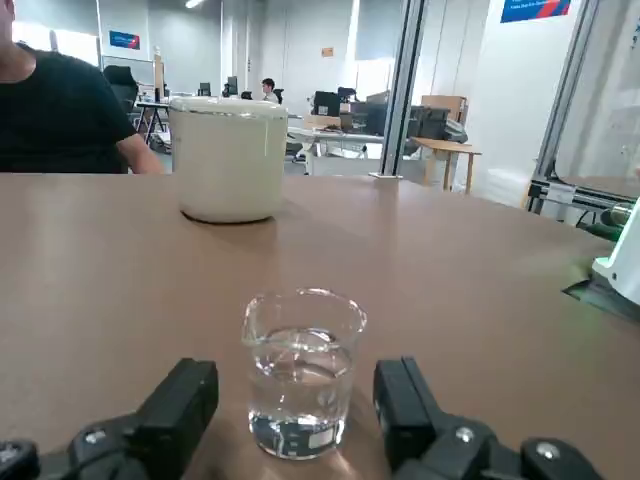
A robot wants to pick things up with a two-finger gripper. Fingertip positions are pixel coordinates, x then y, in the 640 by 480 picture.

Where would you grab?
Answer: [[217, 363], [381, 377]]

